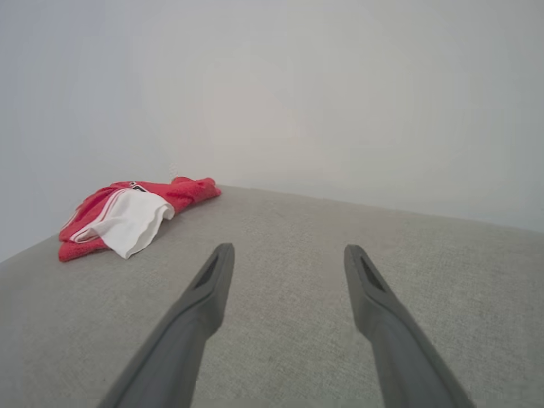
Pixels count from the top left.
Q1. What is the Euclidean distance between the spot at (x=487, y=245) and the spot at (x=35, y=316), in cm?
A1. 47.0 cm

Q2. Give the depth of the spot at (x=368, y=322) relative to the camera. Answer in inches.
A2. 3.2 in

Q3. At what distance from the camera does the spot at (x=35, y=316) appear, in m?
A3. 0.304 m

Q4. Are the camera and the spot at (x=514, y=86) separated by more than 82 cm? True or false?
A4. false

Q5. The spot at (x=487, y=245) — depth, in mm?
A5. 257 mm

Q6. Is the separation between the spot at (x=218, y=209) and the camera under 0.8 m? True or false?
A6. true

